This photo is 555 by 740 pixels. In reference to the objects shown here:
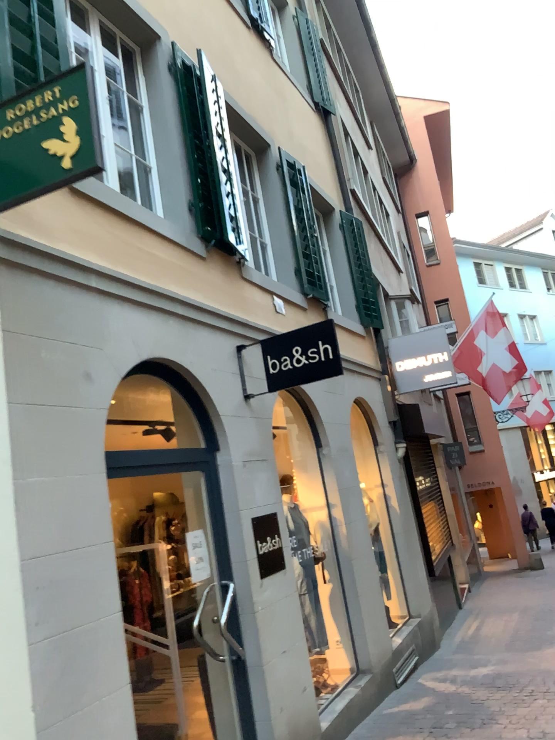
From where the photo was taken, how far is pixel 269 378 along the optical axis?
177 inches

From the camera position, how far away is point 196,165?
4730 mm

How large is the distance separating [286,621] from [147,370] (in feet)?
6.36

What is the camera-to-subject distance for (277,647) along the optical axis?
4043mm

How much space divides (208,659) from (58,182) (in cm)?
327

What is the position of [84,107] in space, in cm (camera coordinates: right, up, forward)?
(-75, 99, 240)

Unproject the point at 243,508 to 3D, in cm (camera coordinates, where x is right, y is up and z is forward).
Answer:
(-23, -100, 420)

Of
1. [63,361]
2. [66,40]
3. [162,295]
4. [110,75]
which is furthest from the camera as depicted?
[110,75]

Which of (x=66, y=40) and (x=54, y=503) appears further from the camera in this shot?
(x=66, y=40)

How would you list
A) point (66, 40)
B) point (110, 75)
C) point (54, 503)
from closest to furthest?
1. point (54, 503)
2. point (66, 40)
3. point (110, 75)

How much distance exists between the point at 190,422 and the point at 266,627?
1438 mm

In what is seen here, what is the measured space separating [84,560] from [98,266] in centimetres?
150

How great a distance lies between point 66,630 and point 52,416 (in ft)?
2.97

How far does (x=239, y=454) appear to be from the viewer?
4285mm

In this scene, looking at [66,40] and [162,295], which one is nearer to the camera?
[66,40]

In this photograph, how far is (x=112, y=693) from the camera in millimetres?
2699

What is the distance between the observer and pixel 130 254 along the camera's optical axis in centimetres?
363

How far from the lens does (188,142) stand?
4.75 m

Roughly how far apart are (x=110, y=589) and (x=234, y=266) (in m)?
2.76

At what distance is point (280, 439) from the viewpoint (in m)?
4.93

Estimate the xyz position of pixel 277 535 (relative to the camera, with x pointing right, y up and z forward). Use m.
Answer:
(0.01, -1.24, 4.44)

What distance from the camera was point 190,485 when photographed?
169 inches
